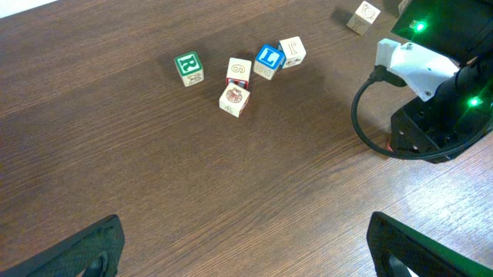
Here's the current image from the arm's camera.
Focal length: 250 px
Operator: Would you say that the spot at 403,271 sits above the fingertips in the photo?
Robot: No
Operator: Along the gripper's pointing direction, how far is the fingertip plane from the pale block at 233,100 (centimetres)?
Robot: 24.0 cm
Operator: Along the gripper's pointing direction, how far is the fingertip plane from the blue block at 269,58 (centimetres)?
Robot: 28.5 cm
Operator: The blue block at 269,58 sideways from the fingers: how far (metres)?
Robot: Right: 0.031 m
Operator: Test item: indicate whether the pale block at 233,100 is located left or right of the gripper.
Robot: Left
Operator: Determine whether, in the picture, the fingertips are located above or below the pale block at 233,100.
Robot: Below
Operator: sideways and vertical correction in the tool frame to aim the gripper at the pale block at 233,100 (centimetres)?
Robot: Left: 1.7 cm; down: 2.5 cm
